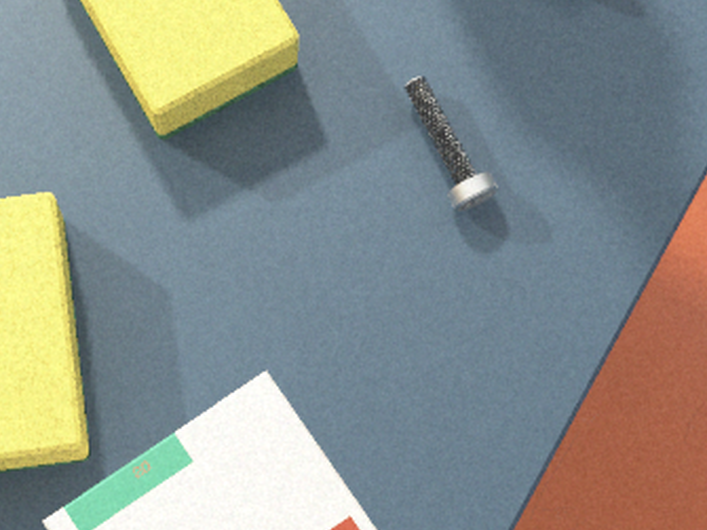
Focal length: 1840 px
Operator: what depth is the point at x=459, y=229 at
Measure in inches. Reply in plain English.
Robot: 29.1 inches from the camera.
Operator: Work out how far the point at x=372, y=486 is from the camera's viewpoint. Measure in inches. Reply in plain English.
Robot: Roughly 28.1 inches from the viewpoint.
Operator: What's the distance from my viewpoint to the point at x=256, y=260? Measure in inches. Reply in plain English.
Robot: The point at x=256, y=260 sits about 28.9 inches away.
